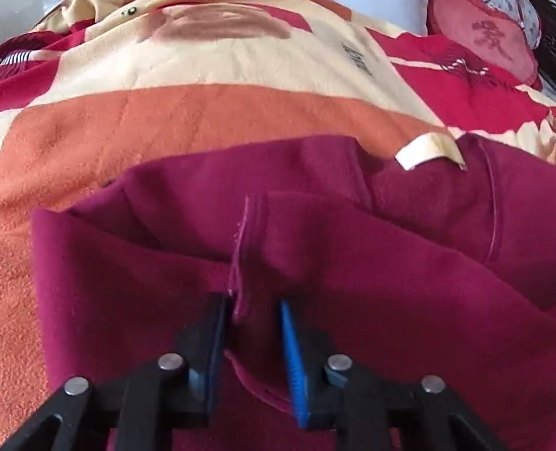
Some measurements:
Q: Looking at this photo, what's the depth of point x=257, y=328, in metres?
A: 0.107 m
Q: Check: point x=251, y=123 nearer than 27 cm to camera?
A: yes
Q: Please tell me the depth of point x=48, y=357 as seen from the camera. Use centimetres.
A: 8.6 cm
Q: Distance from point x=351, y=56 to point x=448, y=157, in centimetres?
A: 14.7 cm
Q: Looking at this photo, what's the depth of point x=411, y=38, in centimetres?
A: 35.5 cm
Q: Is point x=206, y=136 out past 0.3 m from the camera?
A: no
